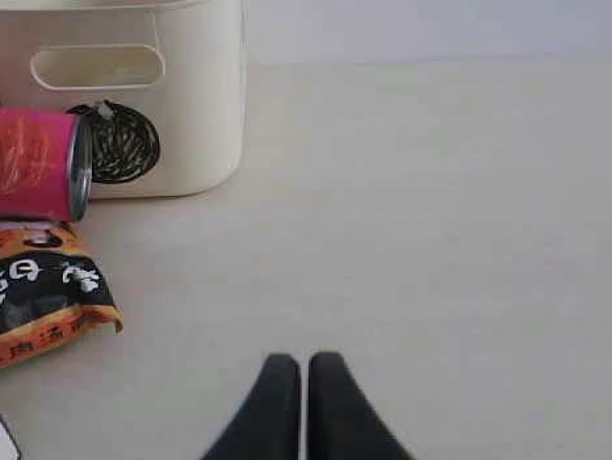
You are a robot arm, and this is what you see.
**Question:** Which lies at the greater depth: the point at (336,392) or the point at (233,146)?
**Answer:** the point at (233,146)

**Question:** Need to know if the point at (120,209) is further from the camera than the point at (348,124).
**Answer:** no

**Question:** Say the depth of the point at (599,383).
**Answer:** 12.8 in

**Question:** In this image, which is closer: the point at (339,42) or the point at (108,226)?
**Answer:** the point at (108,226)

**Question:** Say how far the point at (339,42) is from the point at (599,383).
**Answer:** 17.0 in

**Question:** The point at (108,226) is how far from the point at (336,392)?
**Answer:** 14.7 in

